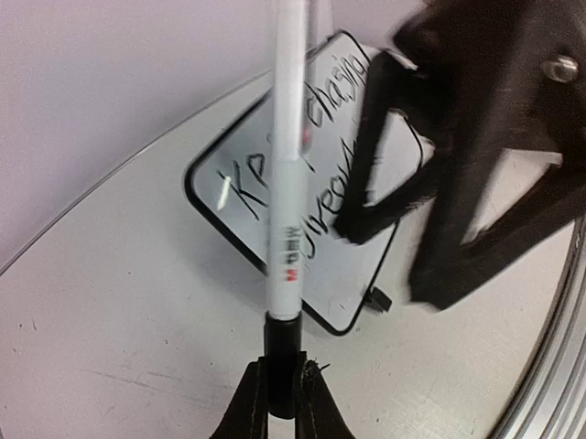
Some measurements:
1. What's the camera depth reading for the slim white marker at (288, 183)? No need to be exact.
approximately 8 centimetres
2. i need the depth for the point at (34, 274)
No need to be exact.
approximately 44 centimetres
3. distance from camera to the point at (27, 278)? No need to be exact.
approximately 43 centimetres
4. What depth would a depth sensor at the camera report for the point at (148, 146)? No need to be exact.
approximately 62 centimetres
